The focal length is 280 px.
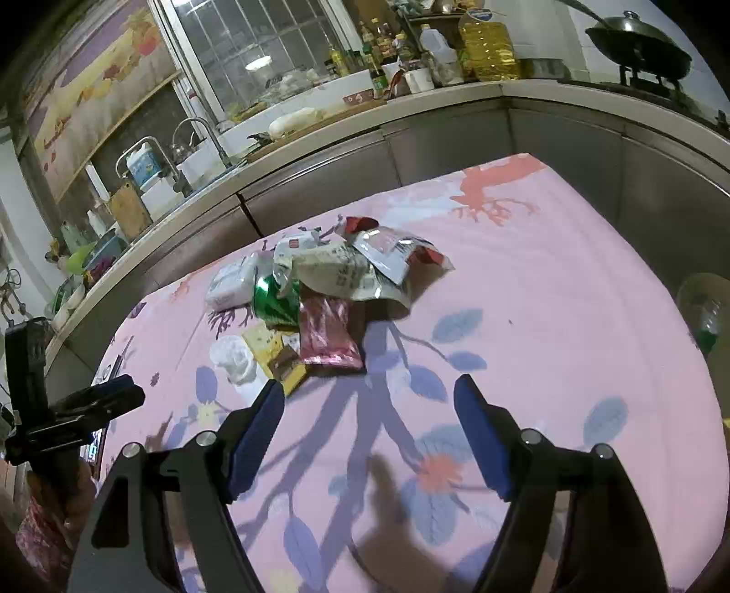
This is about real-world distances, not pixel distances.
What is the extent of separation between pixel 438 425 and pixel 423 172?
664 millimetres

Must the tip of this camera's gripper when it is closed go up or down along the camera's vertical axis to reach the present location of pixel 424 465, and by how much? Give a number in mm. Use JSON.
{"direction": "down", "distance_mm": 57}

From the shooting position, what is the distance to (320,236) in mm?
399

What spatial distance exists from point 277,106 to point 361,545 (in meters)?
1.25

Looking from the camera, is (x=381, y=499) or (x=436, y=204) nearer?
(x=381, y=499)

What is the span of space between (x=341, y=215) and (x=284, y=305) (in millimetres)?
233

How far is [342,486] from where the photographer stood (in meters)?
0.16

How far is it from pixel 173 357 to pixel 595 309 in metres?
0.51

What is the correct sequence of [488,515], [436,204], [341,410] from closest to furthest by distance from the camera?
[488,515]
[341,410]
[436,204]

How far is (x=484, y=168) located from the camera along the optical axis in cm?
36.8

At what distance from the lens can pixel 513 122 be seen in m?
0.56

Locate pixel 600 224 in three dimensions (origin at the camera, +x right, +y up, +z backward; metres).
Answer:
(0.240, 0.091, -0.204)

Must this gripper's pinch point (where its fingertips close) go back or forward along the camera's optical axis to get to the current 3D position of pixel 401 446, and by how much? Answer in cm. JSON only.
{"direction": "forward", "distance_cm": 3.4}

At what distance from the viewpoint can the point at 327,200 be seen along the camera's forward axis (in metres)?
0.65

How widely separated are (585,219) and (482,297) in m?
0.16

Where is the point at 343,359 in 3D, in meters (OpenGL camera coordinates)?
(-0.018, -0.036, -0.210)

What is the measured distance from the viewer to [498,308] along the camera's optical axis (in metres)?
0.20

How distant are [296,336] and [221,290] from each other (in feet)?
0.53

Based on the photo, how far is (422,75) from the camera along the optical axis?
2.136ft

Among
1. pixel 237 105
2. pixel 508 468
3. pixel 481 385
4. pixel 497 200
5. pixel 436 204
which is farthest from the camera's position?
pixel 237 105

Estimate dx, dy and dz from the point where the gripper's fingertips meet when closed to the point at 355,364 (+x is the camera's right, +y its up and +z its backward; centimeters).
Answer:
(-1.0, -0.3, -8.0)

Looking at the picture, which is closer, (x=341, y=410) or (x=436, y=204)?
(x=341, y=410)

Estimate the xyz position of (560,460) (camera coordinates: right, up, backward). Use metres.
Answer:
(0.058, -0.045, -0.061)

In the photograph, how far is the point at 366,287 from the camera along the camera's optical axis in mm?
225

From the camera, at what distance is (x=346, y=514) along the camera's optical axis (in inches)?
5.69

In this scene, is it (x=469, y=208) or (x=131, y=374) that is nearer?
(x=469, y=208)

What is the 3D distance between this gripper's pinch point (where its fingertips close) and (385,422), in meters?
0.06
